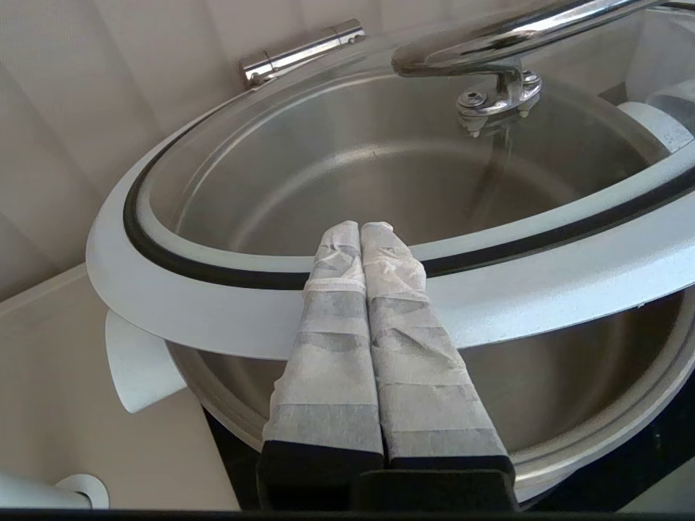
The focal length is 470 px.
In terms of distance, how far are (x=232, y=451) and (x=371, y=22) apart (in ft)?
1.230

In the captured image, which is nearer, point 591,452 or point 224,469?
point 591,452

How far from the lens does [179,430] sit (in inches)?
13.54

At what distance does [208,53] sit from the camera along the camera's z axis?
0.373m

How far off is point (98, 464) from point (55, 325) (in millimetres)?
148

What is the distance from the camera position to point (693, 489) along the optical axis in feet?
0.940

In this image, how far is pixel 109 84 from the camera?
35.1cm

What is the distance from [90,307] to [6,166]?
0.138m

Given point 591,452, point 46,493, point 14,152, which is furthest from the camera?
point 14,152

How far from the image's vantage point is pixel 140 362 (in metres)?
0.271

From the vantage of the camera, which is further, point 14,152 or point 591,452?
point 14,152

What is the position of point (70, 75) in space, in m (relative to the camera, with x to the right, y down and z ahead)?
(-0.201, -0.135, 0.332)

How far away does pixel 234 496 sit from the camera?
31.2cm

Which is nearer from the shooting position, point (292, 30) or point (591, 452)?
point (591, 452)

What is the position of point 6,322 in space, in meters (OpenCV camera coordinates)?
(-0.308, 0.056, 0.407)

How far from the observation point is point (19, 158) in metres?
0.354

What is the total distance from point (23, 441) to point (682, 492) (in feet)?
1.501

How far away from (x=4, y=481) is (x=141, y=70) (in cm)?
29.3

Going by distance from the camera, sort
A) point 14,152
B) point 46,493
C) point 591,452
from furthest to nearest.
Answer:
point 14,152, point 46,493, point 591,452

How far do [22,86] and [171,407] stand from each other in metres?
0.257

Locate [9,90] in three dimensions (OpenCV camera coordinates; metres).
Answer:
(-0.238, -0.119, 0.318)

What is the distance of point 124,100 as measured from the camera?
365mm

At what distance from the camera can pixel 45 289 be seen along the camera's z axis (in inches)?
16.26
